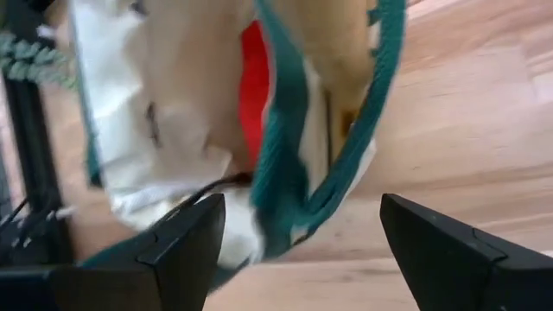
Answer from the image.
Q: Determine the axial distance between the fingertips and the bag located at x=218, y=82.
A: Around 0.116 metres
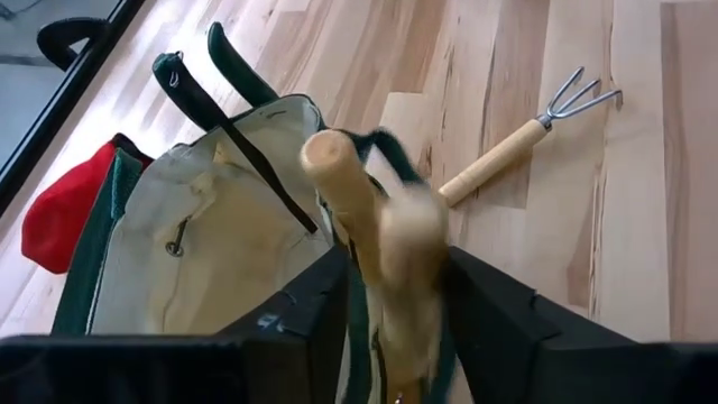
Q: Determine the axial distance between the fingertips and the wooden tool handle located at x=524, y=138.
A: Around 0.182 metres
